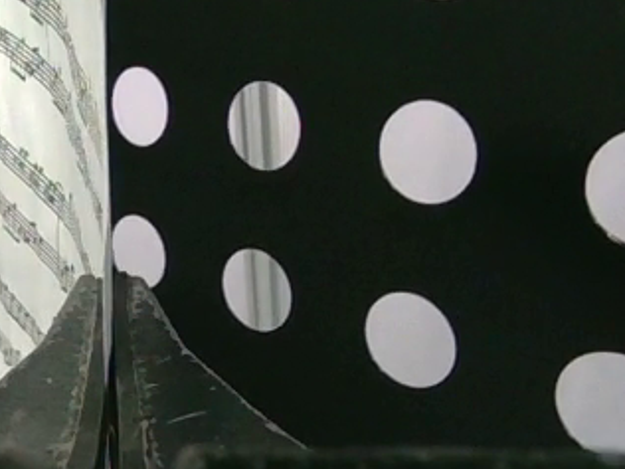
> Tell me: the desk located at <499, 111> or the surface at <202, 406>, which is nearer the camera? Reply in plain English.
The surface at <202, 406> sits closer.
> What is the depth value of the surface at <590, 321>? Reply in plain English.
It's about 18.4 centimetres away.
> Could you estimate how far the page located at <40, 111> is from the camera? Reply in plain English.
The page located at <40, 111> sits about 15.8 centimetres away.
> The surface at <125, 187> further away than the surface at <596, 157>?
yep
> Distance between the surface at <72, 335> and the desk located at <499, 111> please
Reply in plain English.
The distance is about 11.0 centimetres.
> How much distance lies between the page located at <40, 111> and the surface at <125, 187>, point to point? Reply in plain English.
Around 9.3 centimetres.
